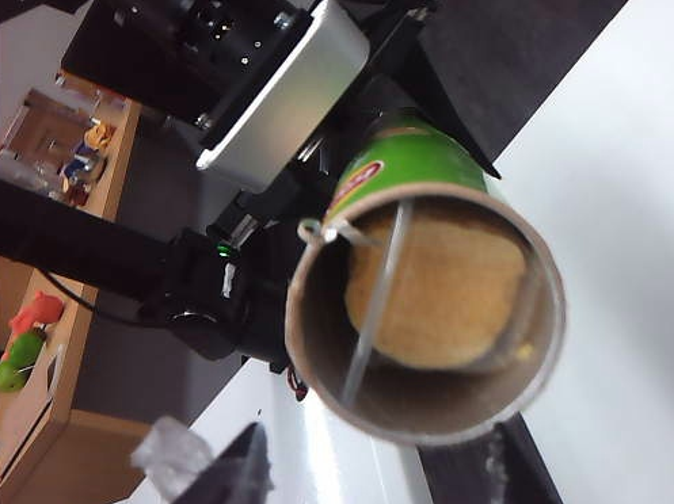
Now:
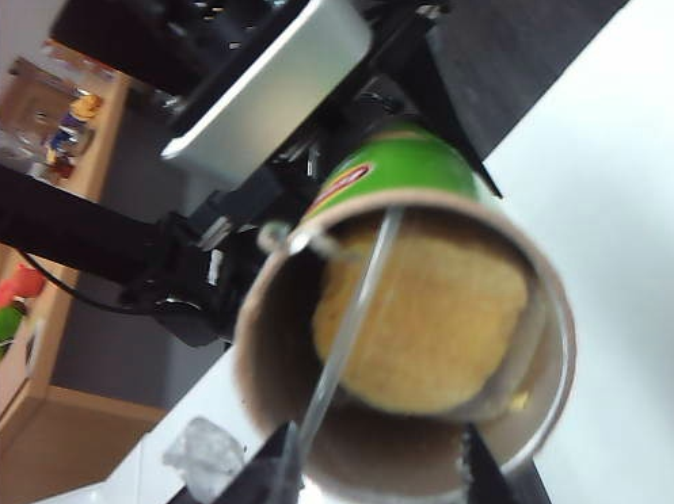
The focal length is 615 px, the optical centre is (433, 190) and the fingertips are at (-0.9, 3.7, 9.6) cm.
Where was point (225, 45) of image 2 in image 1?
[238, 60]
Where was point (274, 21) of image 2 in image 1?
[284, 39]
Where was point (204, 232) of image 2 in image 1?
[233, 230]
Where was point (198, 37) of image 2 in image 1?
[211, 53]
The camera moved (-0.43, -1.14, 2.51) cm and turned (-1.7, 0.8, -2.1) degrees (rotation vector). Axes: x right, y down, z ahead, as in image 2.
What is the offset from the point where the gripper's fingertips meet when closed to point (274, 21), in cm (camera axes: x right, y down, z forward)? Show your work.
Same point in image 1: (284, 39)
Lens distortion: small
With the camera's turn undone = (284, 39) rotated by (1.7, -0.8, 2.1) degrees = (280, 13)
Shift in y = 13 - 21 = -8 px, too small to triangulate
Depth by eye ~ 18.7 cm
Right of the camera = (x - centre x) * depth / focal length = (274 - 433) * 18.7 / 615 = -4.8 cm
Down from the camera = (y - centre y) * depth / focal length = (21 - 190) * 18.7 / 615 = -5.1 cm
From the fingertips = (right, down, depth) - fingertips = (-4.8, -5.1, 18.7) - (-0.9, 3.7, 9.6) = (-3.9, -8.8, 9.1) cm
Is that point where the fingertips would close? no
